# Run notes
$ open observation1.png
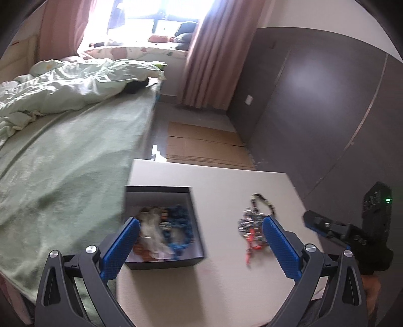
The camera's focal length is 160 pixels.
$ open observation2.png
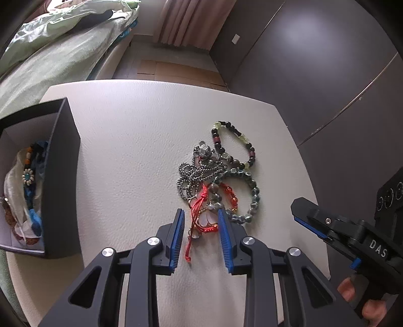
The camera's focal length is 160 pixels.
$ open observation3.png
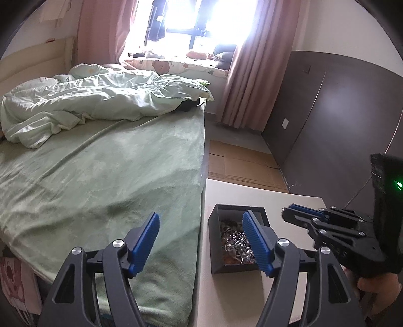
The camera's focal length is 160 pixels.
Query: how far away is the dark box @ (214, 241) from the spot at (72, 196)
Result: 12.8 inches
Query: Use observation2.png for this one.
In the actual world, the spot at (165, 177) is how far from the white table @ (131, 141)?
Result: 2.1 inches
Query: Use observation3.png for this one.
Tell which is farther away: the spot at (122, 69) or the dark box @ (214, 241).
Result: the spot at (122, 69)
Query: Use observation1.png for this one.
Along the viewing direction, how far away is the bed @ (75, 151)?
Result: 11.6 inches
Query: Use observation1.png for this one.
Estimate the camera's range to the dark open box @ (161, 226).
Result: 8.3 inches
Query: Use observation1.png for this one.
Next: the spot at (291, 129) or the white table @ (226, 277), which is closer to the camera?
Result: the white table @ (226, 277)
